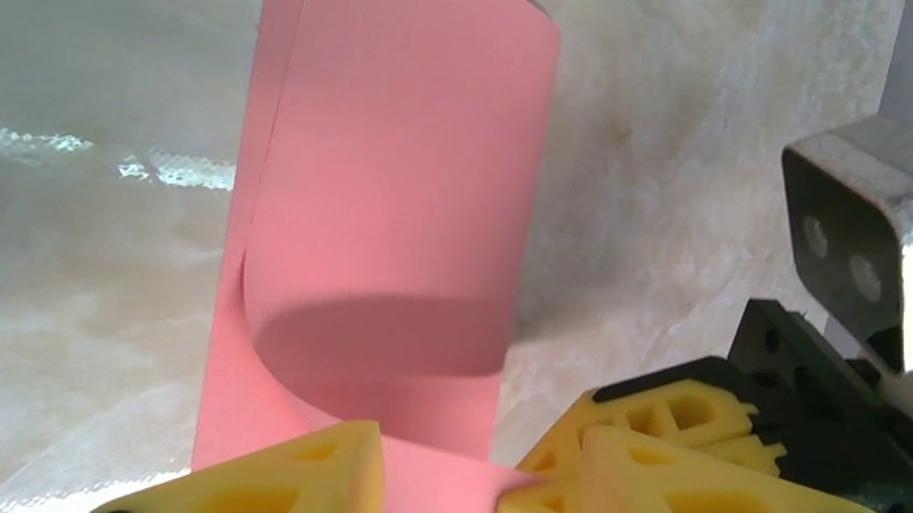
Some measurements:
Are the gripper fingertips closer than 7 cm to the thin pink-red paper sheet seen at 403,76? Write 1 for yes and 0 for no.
0
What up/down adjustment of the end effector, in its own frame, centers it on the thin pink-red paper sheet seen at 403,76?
up 3.8 cm
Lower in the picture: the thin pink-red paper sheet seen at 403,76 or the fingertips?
the fingertips
